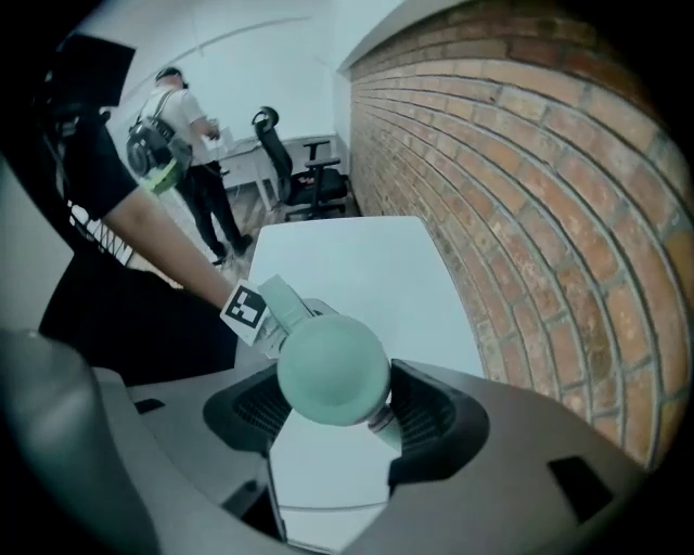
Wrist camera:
(1) Report the depth difference of the spot at (x=307, y=130) with respect to the spot at (x=476, y=279).
Solution: 40.3 inches
(2) Would the black office chair @ (x=319, y=184) be farther from the viewpoint than the spot at (x=277, y=324)?
Solution: Yes
(3) what depth is the spot at (x=446, y=234) at
Solution: 17.1 inches
(4) If I drew a straight line from the black office chair @ (x=319, y=184) to the spot at (x=476, y=279), how long would it be?
Solution: 44.6 inches
(5) What's the depth to the spot at (x=277, y=260)?
Solution: 18.6 inches
